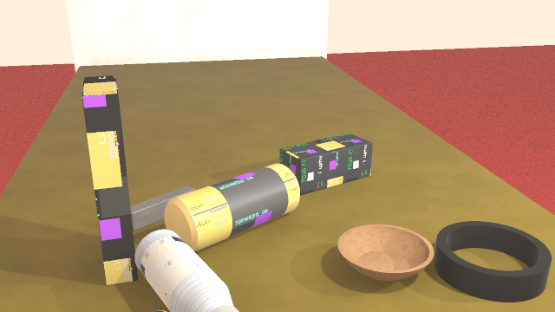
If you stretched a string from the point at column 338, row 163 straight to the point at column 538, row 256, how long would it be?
242 mm
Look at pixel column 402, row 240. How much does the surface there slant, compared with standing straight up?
41°
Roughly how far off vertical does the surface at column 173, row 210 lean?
1°
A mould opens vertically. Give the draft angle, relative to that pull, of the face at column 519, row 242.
0°
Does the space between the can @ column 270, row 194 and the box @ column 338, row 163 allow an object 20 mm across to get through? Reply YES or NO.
YES
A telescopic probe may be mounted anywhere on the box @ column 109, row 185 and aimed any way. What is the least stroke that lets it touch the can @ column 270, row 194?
30 mm
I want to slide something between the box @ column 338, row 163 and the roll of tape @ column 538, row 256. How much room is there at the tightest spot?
168 mm
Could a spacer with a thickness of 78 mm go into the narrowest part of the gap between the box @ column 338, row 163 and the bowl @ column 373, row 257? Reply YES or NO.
YES
